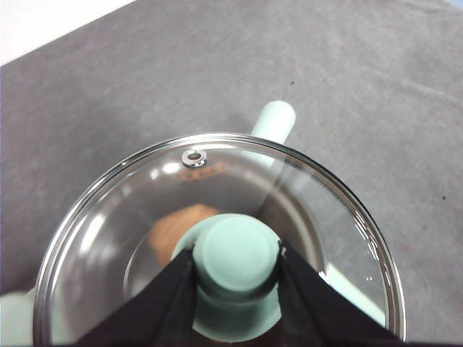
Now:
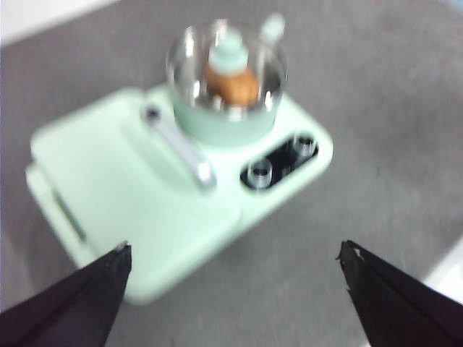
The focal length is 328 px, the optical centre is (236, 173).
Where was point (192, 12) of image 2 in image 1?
[140, 77]
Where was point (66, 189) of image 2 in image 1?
out of view
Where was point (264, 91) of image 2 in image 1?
hidden
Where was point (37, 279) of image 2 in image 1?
out of view
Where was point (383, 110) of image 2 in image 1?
[450, 220]
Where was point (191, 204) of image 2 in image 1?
out of view
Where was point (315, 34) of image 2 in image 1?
[325, 96]
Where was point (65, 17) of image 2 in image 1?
out of view
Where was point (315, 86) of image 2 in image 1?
hidden
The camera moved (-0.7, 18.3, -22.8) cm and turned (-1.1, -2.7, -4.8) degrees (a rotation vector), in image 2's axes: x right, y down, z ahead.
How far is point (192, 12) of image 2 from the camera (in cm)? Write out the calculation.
Same point in image 1: (140, 77)
Lens distortion: small
Corrected for the turn = (140, 77) rotated by (1.1, 2.7, 4.8) degrees = (165, 64)
Parallax in y = 64 - 12 = 52 px
Pixels from centre = 64 - 173 = -109 px
Depth = (focal length × move down - pixels from centre × move ahead) / parallax = (328 × 18.3 - (-109) × (-22.8)) / 52 = (6002.4 - 2485.2) / 52 = 3517.2 / 52 = 67.6 cm
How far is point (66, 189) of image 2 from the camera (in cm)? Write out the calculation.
Same point in image 1: out of view, so can't triangulate
Depth ≈ 39.0 cm
